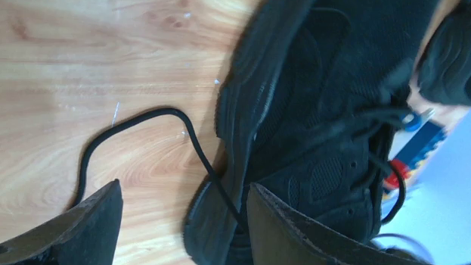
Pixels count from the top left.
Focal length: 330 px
- Advance the TCP 48 centimetres along its approach direction: would it remain short of the black shoe at pixel column 460, row 63?
- nope
- how far left-right is the black shoe at pixel column 460, row 63 relative to the hand
Measure in centimeters. No need to be exact.
- 28 centimetres to the right
